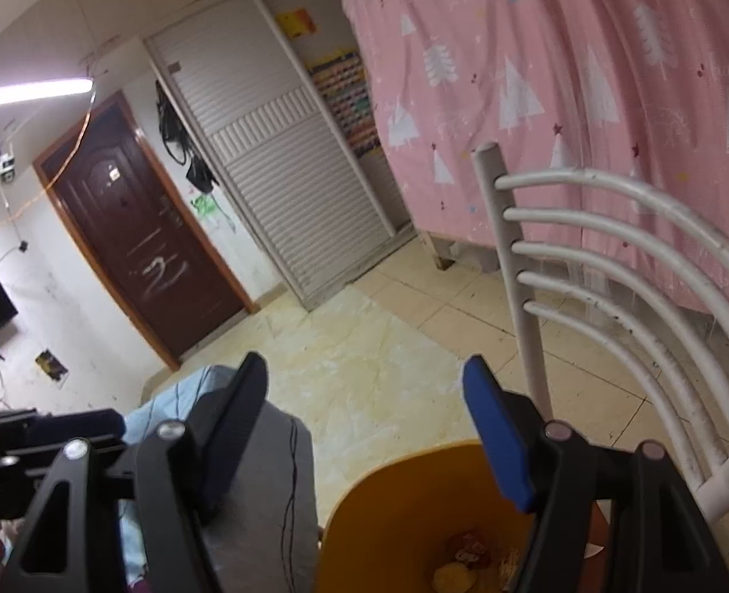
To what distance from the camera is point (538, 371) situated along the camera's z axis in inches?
16.12

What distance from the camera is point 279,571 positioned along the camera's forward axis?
24.4cm

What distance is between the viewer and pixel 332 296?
88.71 inches

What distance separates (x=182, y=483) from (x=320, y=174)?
2.11 metres

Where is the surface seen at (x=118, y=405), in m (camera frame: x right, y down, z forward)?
(-1.665, 0.770, 1.908)

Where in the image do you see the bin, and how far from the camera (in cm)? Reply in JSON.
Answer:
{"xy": [416, 533], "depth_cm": 36.1}

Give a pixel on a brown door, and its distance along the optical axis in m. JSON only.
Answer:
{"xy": [139, 253], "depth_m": 2.271}

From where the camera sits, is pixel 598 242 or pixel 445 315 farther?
pixel 445 315

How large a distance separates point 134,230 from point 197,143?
1025 millimetres

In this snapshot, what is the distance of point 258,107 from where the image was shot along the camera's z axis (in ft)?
5.78

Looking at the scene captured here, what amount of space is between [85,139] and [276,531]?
289.6 centimetres

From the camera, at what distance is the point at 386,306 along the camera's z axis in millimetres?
1851

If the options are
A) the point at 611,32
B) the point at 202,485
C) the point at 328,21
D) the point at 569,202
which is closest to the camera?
the point at 202,485

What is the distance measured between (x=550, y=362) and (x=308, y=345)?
1266mm

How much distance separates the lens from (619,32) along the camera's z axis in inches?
18.80

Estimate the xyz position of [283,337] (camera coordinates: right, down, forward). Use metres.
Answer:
(-0.494, 0.252, 2.136)

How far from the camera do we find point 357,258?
227.7 centimetres

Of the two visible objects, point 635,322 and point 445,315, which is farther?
point 445,315

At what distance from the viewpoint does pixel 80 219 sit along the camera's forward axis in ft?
6.51
